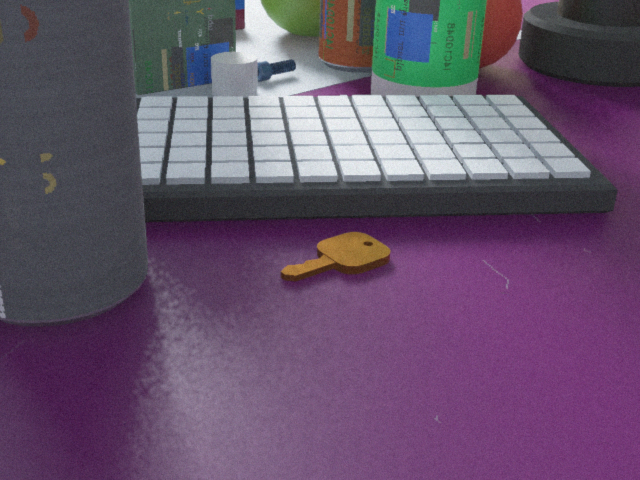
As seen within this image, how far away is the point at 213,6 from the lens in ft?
1.680

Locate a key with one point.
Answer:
[342,257]

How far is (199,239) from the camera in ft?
1.131

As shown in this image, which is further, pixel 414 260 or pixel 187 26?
pixel 187 26

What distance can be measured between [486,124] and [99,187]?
0.226 m

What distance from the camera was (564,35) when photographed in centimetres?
54.9

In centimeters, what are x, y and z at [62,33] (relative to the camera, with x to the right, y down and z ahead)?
(-7.4, -5.9, 24.2)

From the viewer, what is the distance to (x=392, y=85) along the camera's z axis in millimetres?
498

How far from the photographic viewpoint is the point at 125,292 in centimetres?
29.3

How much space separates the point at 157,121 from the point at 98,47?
0.546 ft

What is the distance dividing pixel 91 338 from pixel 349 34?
0.331 meters

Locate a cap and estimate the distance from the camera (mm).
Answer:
[234,74], 498 mm

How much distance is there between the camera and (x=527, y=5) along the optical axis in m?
0.776

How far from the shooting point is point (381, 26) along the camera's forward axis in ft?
1.616

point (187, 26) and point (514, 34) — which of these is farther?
point (514, 34)

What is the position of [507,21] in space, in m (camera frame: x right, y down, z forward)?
(0.120, -0.140, 0.541)

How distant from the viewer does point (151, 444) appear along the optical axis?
0.234 metres

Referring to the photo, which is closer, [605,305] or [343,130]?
[605,305]

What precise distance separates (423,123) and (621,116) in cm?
14.7
